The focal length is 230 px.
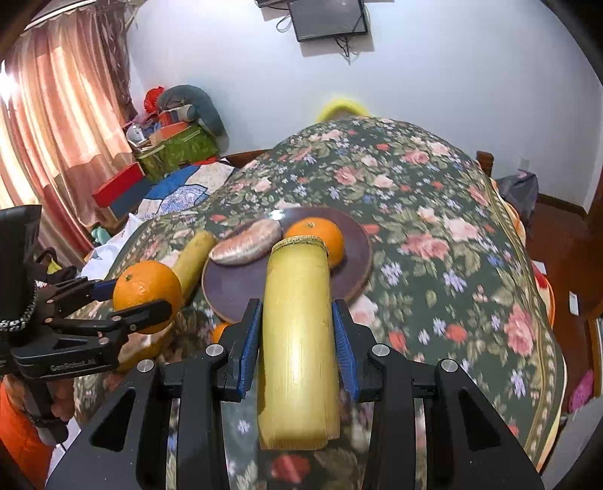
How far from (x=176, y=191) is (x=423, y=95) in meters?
1.390

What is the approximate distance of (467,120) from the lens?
922 mm

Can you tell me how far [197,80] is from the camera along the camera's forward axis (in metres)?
1.284

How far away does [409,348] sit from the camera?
169 mm

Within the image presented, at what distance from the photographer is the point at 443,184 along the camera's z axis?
344 mm

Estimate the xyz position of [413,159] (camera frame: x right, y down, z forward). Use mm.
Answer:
(250, -190, 416)

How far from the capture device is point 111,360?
0.306 feet

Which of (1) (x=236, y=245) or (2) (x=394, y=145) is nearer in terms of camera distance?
(1) (x=236, y=245)

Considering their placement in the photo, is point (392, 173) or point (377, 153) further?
point (377, 153)

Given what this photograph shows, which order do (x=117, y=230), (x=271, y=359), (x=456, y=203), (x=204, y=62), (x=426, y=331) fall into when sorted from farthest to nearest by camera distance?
(x=204, y=62), (x=117, y=230), (x=456, y=203), (x=426, y=331), (x=271, y=359)

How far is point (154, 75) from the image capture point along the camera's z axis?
1.290 metres

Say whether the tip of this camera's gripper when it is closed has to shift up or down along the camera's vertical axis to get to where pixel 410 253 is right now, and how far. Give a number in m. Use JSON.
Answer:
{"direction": "up", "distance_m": 0.033}

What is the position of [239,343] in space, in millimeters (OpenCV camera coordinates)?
(-21, 36, 82)

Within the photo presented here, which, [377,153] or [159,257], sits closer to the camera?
[159,257]

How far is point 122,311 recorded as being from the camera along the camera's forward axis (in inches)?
4.96

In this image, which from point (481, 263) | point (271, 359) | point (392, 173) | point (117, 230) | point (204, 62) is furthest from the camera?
point (204, 62)

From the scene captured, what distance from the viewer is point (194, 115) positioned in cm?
134.4

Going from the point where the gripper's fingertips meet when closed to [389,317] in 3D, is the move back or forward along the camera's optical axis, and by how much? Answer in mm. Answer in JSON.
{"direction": "forward", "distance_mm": 63}

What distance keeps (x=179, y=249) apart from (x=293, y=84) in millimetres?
1334

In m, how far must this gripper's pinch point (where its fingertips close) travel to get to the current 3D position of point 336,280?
0.111

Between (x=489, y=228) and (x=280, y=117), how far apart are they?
56.96 inches

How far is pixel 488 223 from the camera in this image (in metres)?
0.263

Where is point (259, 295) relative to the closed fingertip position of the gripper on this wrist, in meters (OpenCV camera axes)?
(-0.038, 0.011, 0.113)

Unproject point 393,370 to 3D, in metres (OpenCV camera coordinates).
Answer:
(0.033, 0.040, 0.065)

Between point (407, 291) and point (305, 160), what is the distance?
1.176ft

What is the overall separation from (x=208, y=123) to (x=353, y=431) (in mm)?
1774

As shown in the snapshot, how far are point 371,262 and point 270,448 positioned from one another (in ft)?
0.618
